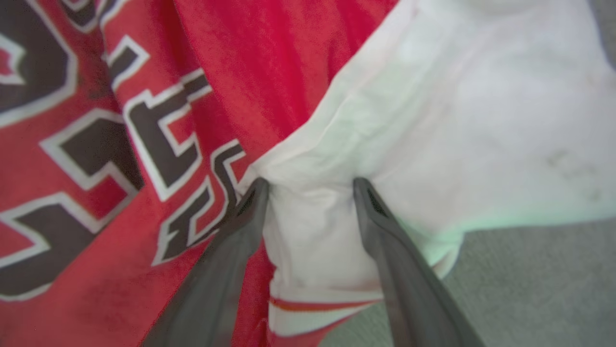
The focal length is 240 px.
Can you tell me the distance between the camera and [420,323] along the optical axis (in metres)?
0.055

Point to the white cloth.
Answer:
(457, 120)

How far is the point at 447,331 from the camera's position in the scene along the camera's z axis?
5.2 cm
